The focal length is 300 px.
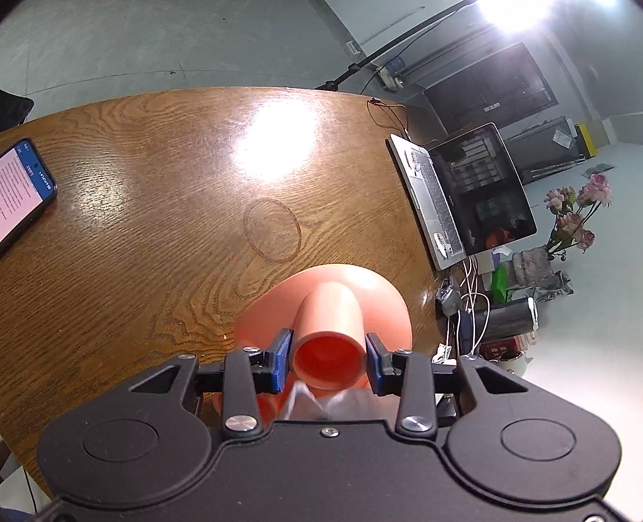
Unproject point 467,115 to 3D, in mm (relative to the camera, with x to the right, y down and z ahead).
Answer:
(2202, -2384, 3996)

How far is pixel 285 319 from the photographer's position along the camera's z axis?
0.531ft

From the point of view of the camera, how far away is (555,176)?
243.3 cm

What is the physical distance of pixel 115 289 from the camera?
19.0 centimetres

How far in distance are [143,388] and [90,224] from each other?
0.19m

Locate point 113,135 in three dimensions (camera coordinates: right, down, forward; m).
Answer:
(-0.203, -0.121, 0.208)

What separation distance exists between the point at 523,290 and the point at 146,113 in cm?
108.7

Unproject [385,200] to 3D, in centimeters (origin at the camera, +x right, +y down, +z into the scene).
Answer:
(10.1, -11.8, 53.2)

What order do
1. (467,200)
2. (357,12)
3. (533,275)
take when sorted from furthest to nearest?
(357,12)
(533,275)
(467,200)

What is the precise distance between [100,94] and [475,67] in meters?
4.90

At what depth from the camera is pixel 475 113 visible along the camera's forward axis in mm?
3925

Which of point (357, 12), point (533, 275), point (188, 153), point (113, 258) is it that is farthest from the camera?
point (357, 12)

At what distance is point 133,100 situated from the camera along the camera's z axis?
0.23 metres

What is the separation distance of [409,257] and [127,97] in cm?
50.2

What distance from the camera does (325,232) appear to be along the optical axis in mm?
388

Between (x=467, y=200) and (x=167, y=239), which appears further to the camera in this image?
(x=467, y=200)

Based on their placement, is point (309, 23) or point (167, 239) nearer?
point (167, 239)

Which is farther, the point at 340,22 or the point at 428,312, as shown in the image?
the point at 340,22

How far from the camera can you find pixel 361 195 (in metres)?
0.48

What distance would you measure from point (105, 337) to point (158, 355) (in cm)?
4.6

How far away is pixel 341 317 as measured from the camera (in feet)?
0.47

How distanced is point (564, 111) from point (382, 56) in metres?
3.05

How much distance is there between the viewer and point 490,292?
84.0 cm
